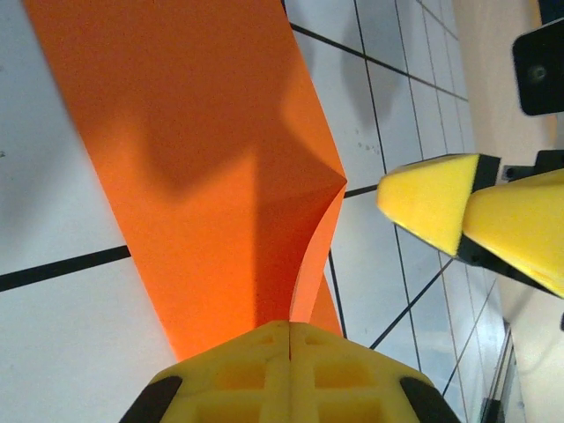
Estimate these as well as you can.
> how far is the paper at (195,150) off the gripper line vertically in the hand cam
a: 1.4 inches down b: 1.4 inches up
b
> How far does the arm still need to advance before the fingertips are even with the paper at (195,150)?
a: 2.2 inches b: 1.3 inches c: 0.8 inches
a
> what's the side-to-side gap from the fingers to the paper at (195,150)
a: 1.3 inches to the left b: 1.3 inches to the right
a
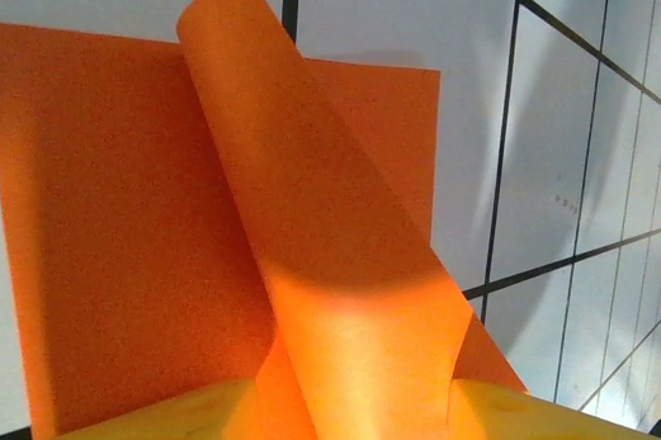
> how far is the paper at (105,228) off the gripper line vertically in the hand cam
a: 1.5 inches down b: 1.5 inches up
b
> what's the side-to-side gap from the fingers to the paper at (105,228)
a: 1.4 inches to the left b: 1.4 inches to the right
a
